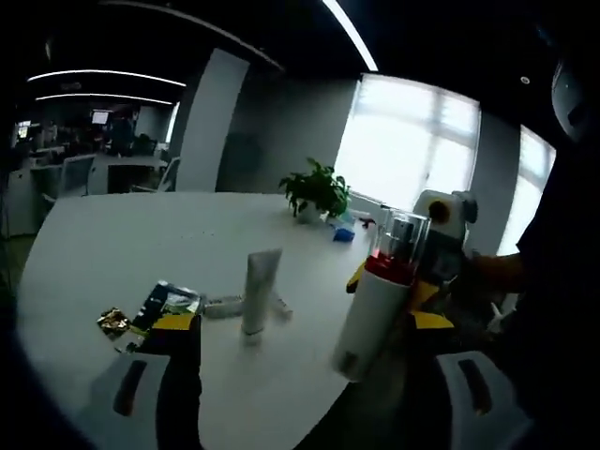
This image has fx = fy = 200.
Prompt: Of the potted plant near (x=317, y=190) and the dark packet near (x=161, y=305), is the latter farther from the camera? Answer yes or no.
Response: no

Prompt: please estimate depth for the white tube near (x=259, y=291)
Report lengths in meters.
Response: I'd estimate 0.261 meters.

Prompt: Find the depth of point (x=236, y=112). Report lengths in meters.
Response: The camera is 3.540 meters from point (x=236, y=112).

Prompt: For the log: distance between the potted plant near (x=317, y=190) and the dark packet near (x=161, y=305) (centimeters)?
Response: Roughly 89.9 centimeters.

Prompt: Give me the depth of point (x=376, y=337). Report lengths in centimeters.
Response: The camera is 12.4 centimeters from point (x=376, y=337).

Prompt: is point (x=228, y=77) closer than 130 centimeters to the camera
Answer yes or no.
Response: no

